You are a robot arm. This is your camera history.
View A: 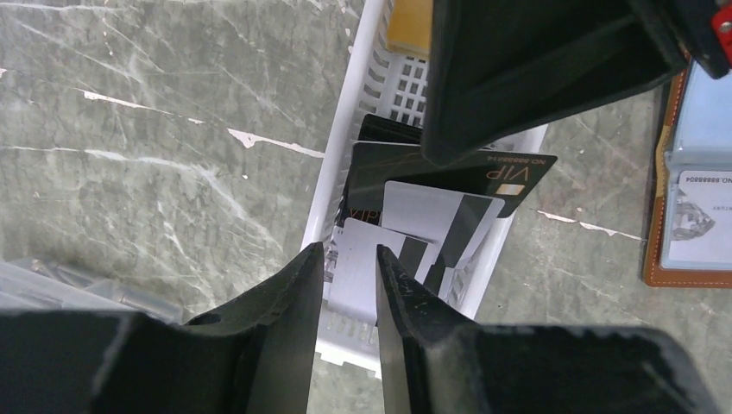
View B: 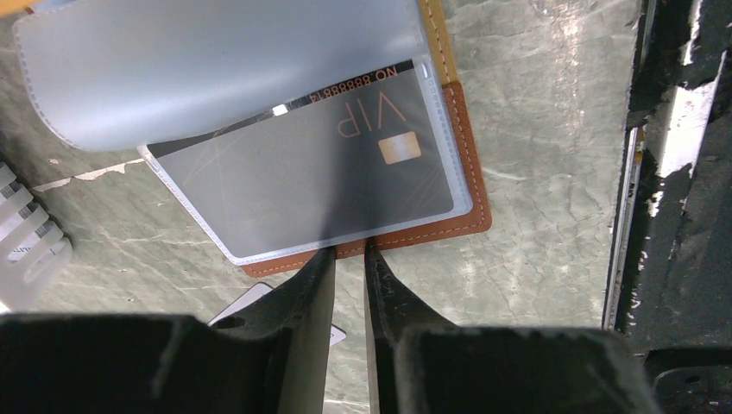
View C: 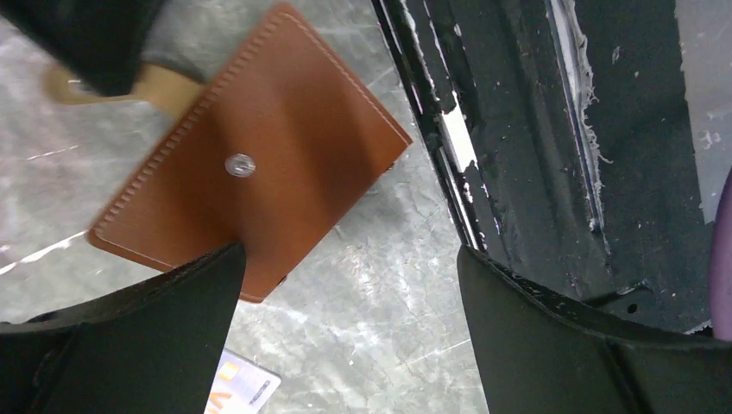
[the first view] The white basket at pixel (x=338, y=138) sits eight centimetres from the gripper's fingertips.
